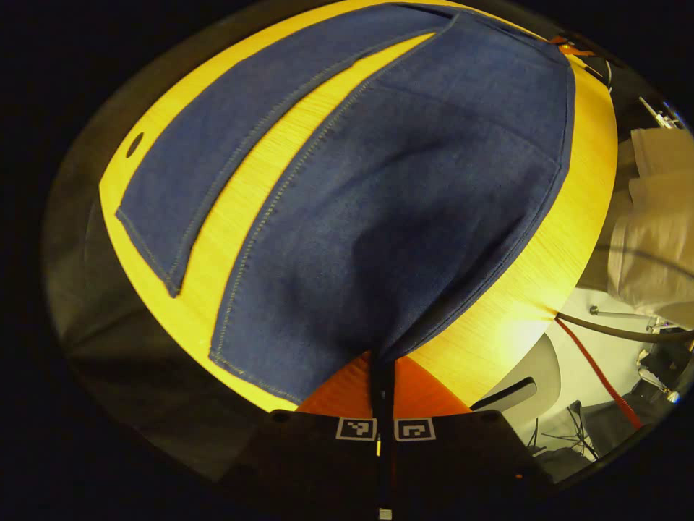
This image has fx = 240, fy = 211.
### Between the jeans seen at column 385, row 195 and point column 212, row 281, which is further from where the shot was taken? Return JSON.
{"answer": "point column 212, row 281"}

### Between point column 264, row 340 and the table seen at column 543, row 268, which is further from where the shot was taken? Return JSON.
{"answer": "point column 264, row 340"}

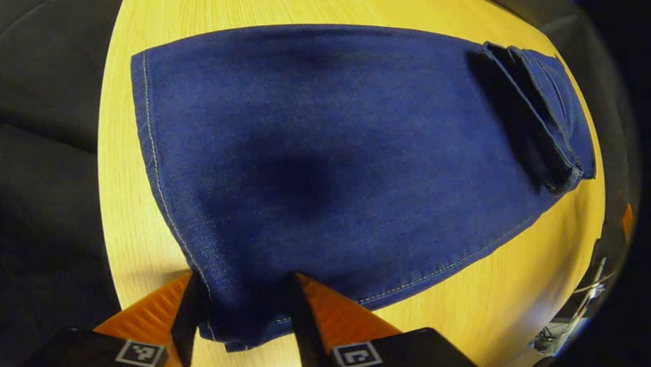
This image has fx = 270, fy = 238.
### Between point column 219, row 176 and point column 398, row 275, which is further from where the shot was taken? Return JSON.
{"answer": "point column 398, row 275"}

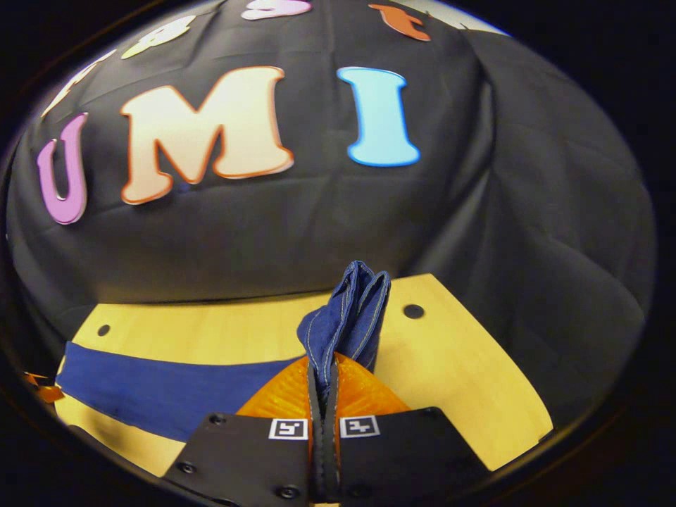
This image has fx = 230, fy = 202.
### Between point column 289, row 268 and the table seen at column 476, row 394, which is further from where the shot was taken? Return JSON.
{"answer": "point column 289, row 268"}

